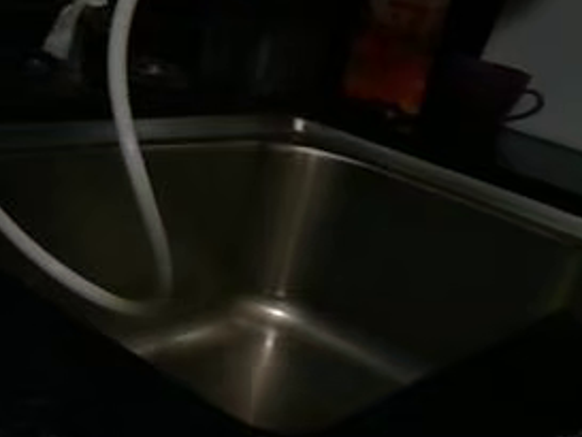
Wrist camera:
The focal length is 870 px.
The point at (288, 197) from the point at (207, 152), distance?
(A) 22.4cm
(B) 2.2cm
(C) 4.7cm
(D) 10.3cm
D
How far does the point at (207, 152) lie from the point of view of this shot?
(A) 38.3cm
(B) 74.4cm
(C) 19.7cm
B
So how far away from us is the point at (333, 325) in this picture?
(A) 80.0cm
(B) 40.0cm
A
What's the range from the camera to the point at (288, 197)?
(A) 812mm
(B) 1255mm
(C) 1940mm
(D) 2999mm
A
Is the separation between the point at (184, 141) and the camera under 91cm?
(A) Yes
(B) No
A
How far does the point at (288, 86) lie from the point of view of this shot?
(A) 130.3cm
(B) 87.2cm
B
